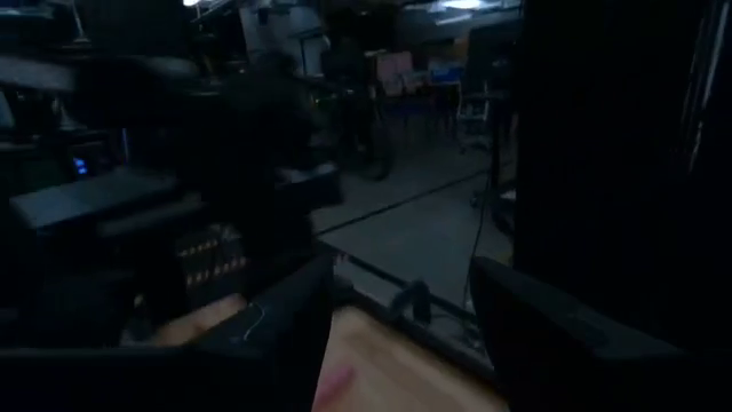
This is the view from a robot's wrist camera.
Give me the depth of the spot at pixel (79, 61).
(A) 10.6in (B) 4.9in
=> A
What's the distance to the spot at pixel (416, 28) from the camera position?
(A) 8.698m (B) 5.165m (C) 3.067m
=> B
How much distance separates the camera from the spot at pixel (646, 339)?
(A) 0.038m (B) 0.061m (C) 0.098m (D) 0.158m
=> B
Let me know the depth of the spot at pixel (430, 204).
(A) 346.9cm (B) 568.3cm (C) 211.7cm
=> A
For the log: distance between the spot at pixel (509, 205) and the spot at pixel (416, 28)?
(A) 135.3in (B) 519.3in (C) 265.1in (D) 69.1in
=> A
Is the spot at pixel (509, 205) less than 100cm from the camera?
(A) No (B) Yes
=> A
